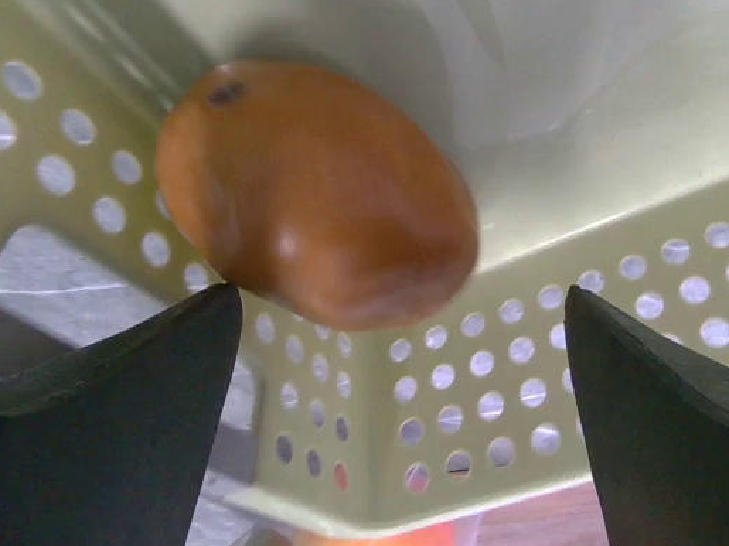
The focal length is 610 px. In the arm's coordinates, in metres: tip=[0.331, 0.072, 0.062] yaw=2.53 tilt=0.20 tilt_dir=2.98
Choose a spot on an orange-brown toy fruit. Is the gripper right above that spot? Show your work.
Orange-brown toy fruit: pixel (316, 193)
Going straight down, the gripper lands at: (400, 296)
Error right in the picture ~ -0.016 m
Error up in the picture ~ 0.035 m
Picture right, in the arm's axes = (cos(yaw), sin(yaw)) = (cos(2.53), sin(2.53)) = (-0.819, 0.574)
Picture up, in the arm's axes = (-sin(yaw), cos(yaw)) = (-0.574, -0.819)
Move = error right * picture right + error up * picture up = -0.016 * (-0.819, 0.574) + 0.035 * (-0.574, -0.819) = (-0.007, -0.038) m
Target = tip + move = (0.331, 0.072) + (-0.007, -0.038) = (0.324, 0.034) m
Length of the move = sqrt((-0.007)**2 + (-0.038)**2) = 0.039 m
Lined up (within 0.02 m)? 0.039 >= 0.02, so no
